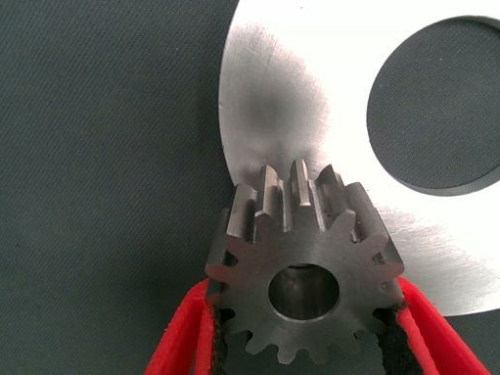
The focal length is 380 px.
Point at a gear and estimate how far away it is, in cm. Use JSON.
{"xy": [313, 279], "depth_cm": 8.9}
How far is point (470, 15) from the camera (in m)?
0.099
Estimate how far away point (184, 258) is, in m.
0.135
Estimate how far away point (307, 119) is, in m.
0.111
